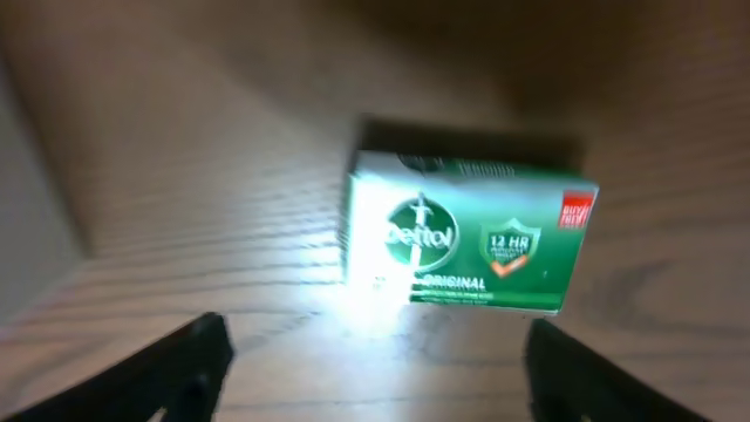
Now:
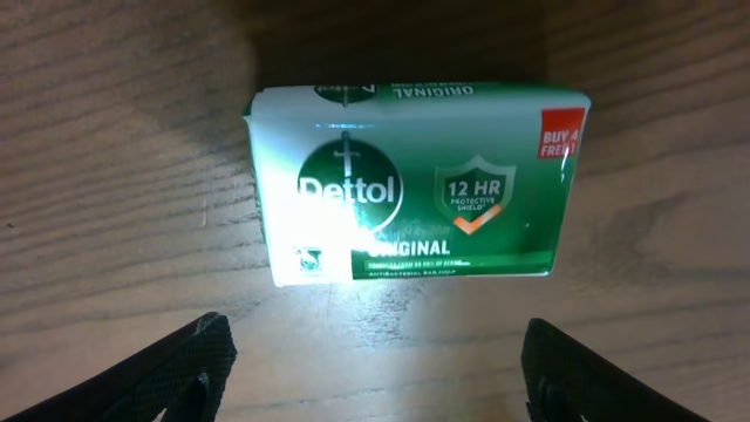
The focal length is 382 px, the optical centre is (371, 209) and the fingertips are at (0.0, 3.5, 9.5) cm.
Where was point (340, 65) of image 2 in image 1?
[416, 139]
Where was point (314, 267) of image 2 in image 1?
[379, 289]
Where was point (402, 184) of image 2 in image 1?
[457, 233]
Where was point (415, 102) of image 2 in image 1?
[473, 176]
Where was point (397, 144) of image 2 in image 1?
[457, 205]
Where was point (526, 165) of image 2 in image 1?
[549, 228]
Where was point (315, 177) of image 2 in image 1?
[395, 222]
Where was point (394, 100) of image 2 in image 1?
[457, 173]
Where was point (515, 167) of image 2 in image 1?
[540, 228]
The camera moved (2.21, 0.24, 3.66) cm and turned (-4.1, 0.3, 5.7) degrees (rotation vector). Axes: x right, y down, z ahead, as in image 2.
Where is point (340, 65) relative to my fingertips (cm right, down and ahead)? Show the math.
In image 1: (416, 139)
Lens distortion: small
Without the rotation = (416, 139) rotated by (4.1, -0.3, -5.7) degrees = (406, 106)
Shift in x = 406 - 340 = 66 px
Pixels from centre = 406 - 371 = 35 px
Depth = (focal length * move right - pixels from centre * move ahead) / shift = (382 * 2.21 - 35 * 3.66) / 66 = (844.22 - 128.1) / 66 = 716.12 / 66 = 10.9 cm
Right of the camera = (x - centre x) * depth / focal length = (340 - 371) * 10.9 / 382 = -0.9 cm
Down from the camera = (y - centre y) * depth / focal length = (65 - 209) * 10.9 / 382 = -4.1 cm
From the fingertips = (right, down, depth) - fingertips = (-0.9, -4.1, 10.9) - (0.0, 3.5, 9.5) = (-0.9, -7.6, 1.4) cm
Would closing now pinch that exact spot? no
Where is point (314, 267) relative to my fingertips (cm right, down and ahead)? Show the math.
In image 1: (379, 289)
Lens distortion: small
Without the rotation = (379, 289) rotated by (4.1, -0.3, -5.7) degrees = (383, 260)
Shift in x = 383 - 314 = 69 px
Pixels from centre = 383 - 371 = 12 px
Depth = (focal length * move right - pixels from centre * move ahead) / shift = (382 * 2.21 - 12 * 3.66) / 69 = (844.22 - 43.92) / 69 = 800.3 / 69 = 11.6 cm
Right of the camera = (x - centre x) * depth / focal length = (314 - 371) * 11.6 / 382 = -1.7 cm
Down from the camera = (y - centre y) * depth / focal length = (267 - 209) * 11.6 / 382 = 1.8 cm
From the fingertips = (right, down, depth) - fingertips = (-1.7, 1.8, 11.6) - (0.0, 3.5, 9.5) = (-1.7, -1.7, 2.1) cm
Would closing now pinch that exact spot? no
